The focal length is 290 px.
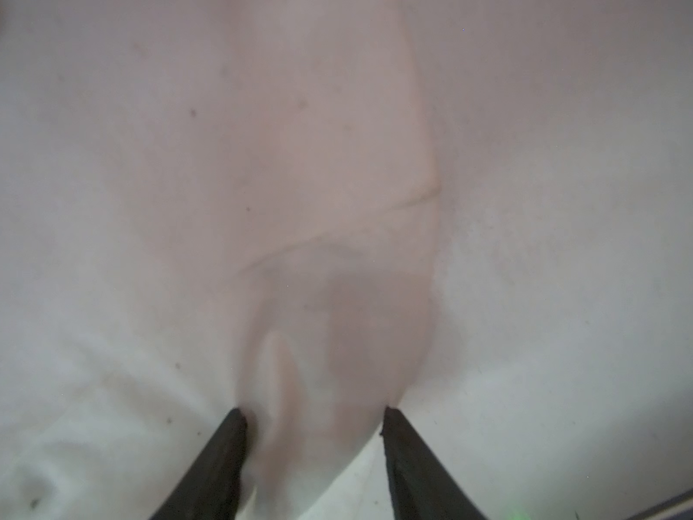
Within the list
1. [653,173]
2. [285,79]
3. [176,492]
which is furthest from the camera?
[653,173]

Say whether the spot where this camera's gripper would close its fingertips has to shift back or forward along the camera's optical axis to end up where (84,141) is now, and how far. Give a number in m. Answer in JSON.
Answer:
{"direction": "back", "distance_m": 0.021}

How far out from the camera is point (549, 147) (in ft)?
0.315

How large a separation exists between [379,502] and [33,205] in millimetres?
159

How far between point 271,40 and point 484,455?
15.7 cm

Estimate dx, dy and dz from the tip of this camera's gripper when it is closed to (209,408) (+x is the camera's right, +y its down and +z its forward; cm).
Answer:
(-3.6, -0.1, 0.5)

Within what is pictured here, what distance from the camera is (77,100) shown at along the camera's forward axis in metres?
0.070

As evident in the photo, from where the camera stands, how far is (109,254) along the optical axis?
8.0 cm

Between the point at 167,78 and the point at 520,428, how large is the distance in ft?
0.544

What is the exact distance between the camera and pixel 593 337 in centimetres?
11.6

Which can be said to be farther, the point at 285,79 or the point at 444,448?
the point at 444,448

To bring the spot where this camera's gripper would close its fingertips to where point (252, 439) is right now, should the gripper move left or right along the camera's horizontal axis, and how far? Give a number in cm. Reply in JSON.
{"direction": "left", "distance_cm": 2.0}

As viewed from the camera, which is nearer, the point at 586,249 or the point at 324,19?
the point at 324,19

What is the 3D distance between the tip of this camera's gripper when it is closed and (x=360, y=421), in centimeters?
2.4

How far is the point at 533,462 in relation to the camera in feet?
0.422

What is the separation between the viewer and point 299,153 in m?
0.085

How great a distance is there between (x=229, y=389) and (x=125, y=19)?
0.106 metres

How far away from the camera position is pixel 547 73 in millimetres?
91

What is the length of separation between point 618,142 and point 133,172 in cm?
14.4

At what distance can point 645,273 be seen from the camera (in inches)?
4.37

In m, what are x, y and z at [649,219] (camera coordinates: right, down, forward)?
(0.095, -0.012, 0.106)

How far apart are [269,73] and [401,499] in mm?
117

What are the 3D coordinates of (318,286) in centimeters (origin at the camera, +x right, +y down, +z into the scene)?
(-1.0, 0.8, 9.6)

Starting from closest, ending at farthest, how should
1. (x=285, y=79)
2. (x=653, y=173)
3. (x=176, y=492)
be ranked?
(x=176, y=492) → (x=285, y=79) → (x=653, y=173)

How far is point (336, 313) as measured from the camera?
9.9cm

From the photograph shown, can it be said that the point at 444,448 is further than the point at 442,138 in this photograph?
Yes

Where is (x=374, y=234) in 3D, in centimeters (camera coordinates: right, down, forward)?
(0.8, -0.8, 9.5)
